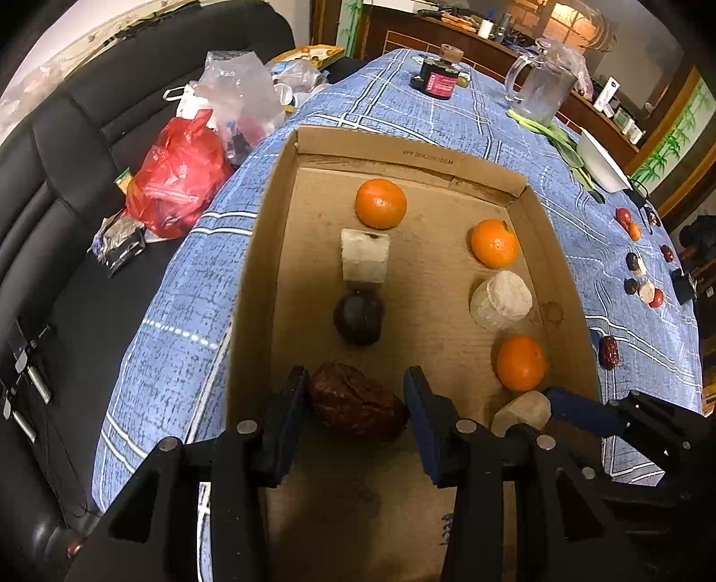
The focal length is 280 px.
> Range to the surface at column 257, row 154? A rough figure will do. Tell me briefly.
It's about 201mm away.
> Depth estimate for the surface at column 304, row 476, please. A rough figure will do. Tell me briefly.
About 110mm.
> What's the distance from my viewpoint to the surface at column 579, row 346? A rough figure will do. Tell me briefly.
Somewhere near 145mm.
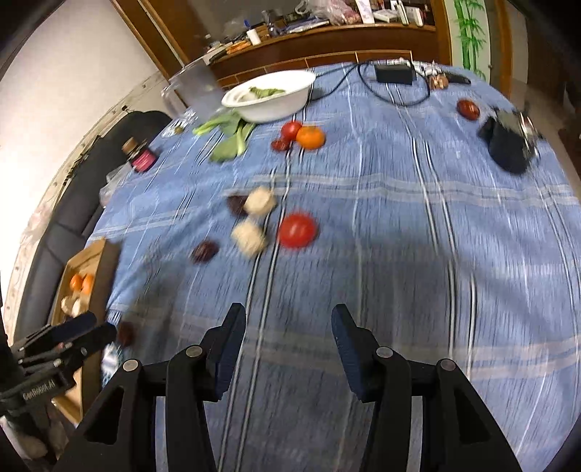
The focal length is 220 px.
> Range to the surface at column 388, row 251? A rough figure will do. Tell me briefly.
It's about 158mm away.
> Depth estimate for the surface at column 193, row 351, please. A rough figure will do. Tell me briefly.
About 74mm.
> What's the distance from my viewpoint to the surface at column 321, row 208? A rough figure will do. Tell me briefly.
Somewhere near 198mm.
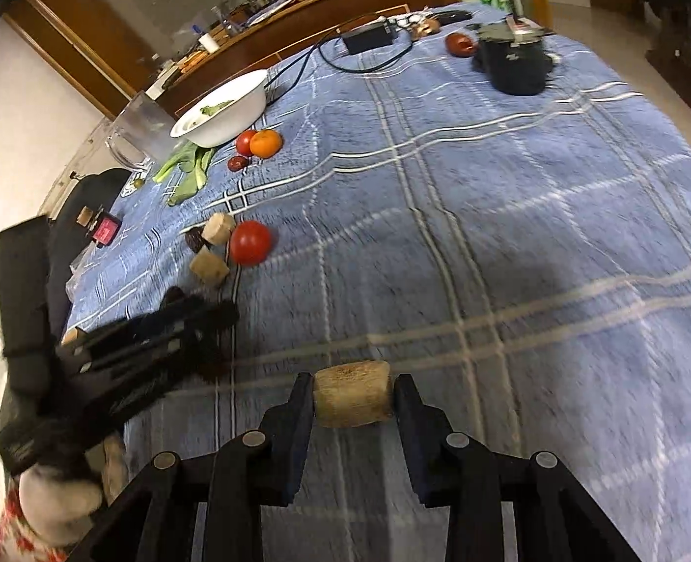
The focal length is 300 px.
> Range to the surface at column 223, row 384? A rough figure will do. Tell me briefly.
It's about 178mm away.
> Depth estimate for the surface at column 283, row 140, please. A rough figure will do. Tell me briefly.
About 284mm.
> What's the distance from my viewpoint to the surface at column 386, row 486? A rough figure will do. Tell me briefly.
Somewhere near 112mm.
